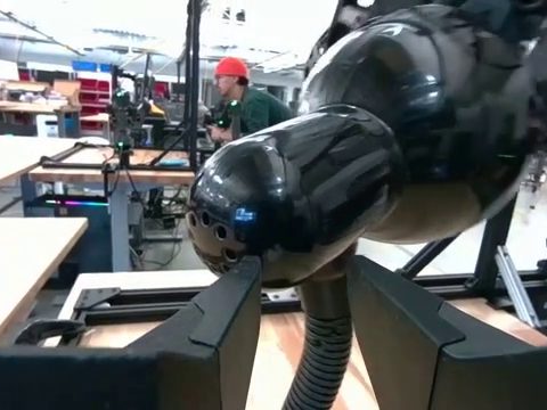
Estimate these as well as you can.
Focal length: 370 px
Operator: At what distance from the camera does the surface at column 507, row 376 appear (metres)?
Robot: 0.044 metres
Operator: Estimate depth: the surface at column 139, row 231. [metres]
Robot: 2.693 metres
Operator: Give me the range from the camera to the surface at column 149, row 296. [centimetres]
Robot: 59.6 centimetres
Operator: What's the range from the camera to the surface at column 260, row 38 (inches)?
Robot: 168.3 inches
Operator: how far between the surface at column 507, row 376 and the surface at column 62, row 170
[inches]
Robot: 79.6 inches
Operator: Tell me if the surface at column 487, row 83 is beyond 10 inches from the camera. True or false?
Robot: false
